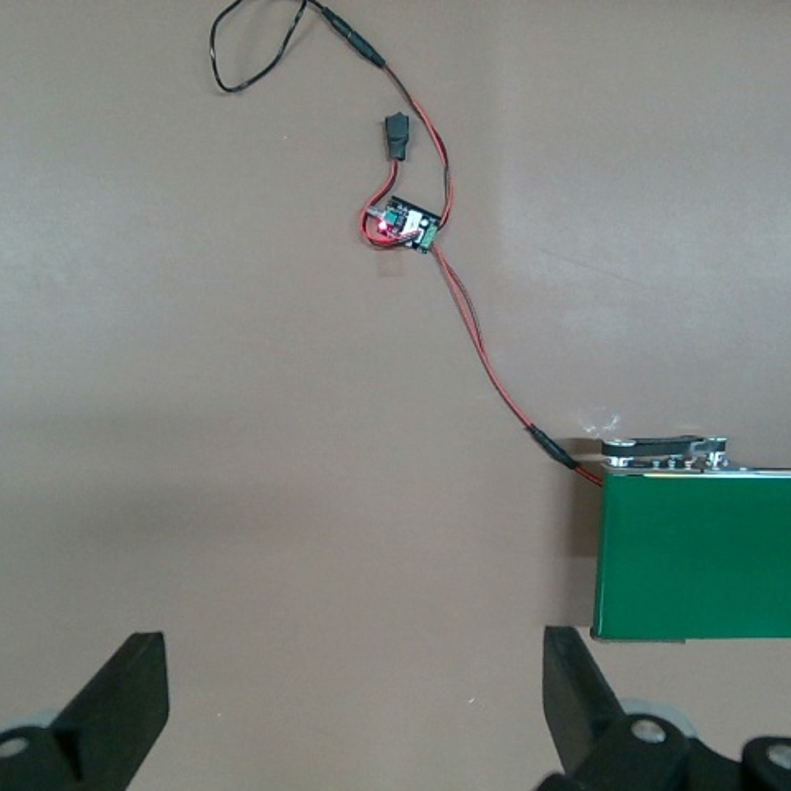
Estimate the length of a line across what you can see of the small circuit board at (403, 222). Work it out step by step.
True span ~ 5.1 cm
Endpoints: (382, 212), (434, 237)
Span in the image = sqrt((434 - 382)**2 + (237 - 212)**2) = 58 px
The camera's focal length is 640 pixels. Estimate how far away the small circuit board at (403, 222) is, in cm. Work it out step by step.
Depth = focal length * true span / span in the image = 640 * 5.1 / 58 = 56.3 cm
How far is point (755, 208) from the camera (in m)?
0.586
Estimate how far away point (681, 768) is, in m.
0.097
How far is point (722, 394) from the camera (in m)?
0.607
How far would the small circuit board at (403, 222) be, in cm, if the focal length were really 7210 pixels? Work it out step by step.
Depth = focal length * true span / span in the image = 7210 * 5.1 / 58 = 634.0 cm
